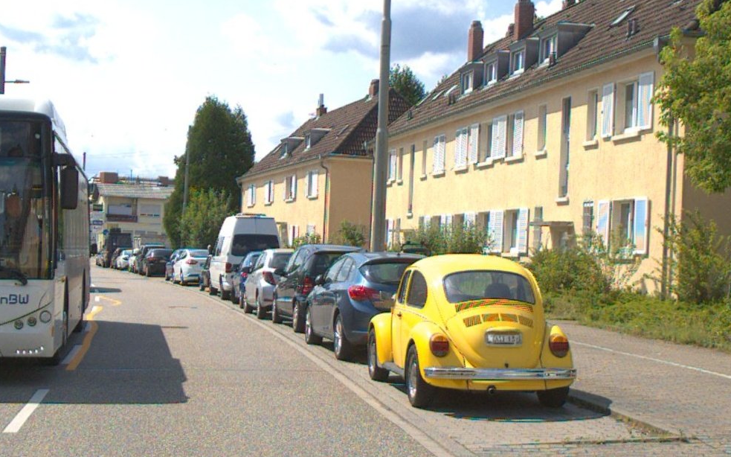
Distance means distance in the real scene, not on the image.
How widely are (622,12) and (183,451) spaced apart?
30312mm

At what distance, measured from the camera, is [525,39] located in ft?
157

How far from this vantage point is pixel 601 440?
9.87 meters

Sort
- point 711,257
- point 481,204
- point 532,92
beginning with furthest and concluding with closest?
point 481,204 → point 532,92 → point 711,257

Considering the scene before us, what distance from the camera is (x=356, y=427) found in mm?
10639

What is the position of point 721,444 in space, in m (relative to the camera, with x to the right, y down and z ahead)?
(2.79, 1.62, 9.73)

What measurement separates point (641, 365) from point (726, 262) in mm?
8833

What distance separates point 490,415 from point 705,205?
1754 centimetres

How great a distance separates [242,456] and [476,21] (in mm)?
46058

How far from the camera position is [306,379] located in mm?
14391

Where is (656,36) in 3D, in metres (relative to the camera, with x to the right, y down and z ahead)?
(7.07, -4.49, 30.33)

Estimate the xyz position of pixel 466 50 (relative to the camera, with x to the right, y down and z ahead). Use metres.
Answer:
(4.41, -7.48, 53.86)

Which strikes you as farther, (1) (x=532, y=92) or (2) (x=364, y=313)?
(1) (x=532, y=92)

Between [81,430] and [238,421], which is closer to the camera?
[81,430]

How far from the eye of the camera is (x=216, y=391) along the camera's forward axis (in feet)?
43.3

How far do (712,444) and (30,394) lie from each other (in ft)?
22.2

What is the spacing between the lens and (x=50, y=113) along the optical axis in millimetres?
15548

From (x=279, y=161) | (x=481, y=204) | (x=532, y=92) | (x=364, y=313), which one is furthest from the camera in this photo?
(x=279, y=161)

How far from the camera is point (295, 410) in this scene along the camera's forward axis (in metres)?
11.7

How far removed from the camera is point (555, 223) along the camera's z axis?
111 ft

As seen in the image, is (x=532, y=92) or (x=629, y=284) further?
(x=532, y=92)

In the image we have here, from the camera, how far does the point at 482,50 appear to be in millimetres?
53643

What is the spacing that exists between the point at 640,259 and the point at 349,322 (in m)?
14.1
